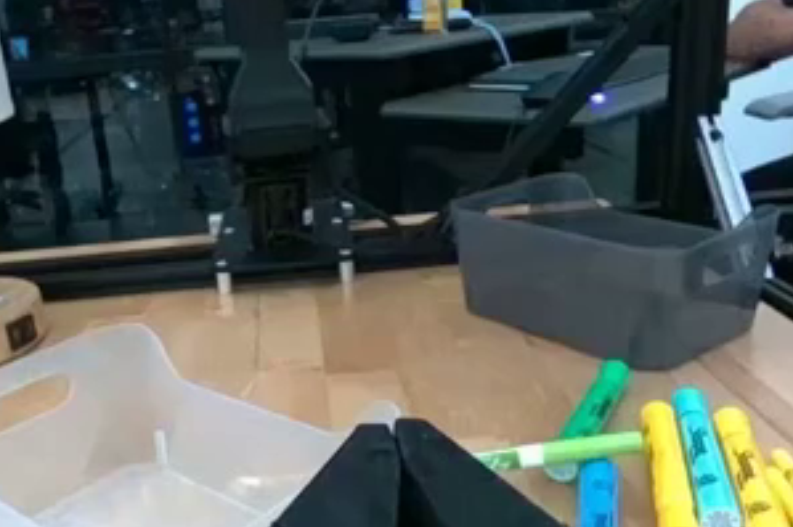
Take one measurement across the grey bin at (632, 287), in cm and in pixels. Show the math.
Real span ≈ 20.3 cm
Edges: (460, 247), (758, 298)
Apparent span = √((758 - 460)² + (298 - 247)²) = 302 px
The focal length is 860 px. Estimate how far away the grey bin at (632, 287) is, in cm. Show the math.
Distance from the camera = focal length · real span / apparent span = 860 · 20.3 / 302 = 57.8 cm
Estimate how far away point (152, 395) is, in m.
0.46
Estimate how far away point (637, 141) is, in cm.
77.9
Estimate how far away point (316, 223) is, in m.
0.76
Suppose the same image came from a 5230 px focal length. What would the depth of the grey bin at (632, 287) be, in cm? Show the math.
Distance from the camera = focal length · real span / apparent span = 5230 · 20.3 / 302 = 351.6 cm
